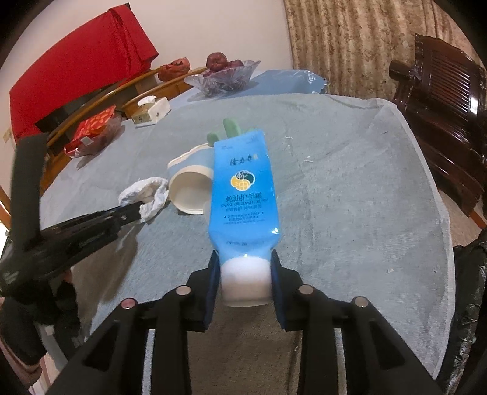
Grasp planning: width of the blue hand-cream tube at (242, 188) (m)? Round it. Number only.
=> 0.05
